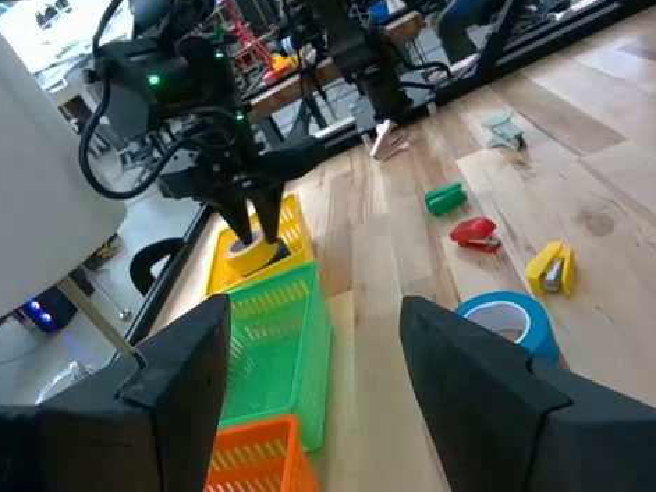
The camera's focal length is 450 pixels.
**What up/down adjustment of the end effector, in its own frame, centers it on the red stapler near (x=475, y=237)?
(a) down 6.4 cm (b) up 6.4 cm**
a

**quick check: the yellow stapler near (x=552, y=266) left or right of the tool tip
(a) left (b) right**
b

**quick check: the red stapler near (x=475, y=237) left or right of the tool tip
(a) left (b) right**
b

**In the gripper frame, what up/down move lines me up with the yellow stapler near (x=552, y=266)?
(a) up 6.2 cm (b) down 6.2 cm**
b

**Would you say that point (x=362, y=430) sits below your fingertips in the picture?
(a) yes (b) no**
a

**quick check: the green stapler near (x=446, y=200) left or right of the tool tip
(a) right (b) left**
a

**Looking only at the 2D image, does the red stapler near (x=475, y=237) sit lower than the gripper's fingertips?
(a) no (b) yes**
a

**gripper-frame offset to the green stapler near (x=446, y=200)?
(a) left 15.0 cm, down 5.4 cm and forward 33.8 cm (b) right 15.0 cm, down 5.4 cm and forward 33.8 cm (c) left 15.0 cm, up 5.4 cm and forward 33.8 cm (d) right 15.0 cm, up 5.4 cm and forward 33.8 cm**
b

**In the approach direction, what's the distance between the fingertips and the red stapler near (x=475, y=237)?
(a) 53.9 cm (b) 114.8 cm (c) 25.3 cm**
c

